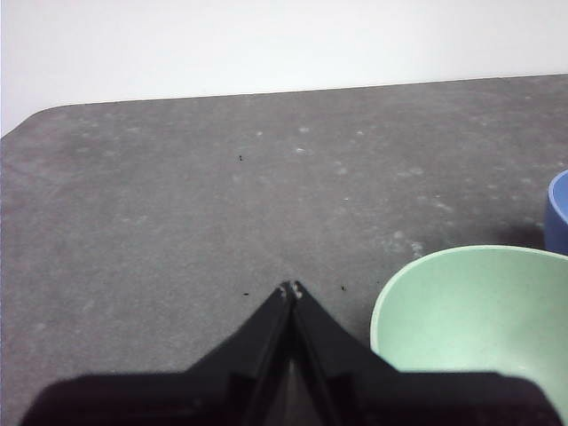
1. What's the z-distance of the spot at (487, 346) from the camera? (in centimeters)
23.5 centimeters.
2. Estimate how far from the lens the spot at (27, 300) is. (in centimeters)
31.1 centimeters.
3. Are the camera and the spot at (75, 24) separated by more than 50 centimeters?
Yes.
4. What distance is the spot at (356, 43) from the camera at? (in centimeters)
74.9 centimeters.
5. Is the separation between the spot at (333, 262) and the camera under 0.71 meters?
Yes.
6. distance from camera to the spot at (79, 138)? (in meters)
0.599 meters.
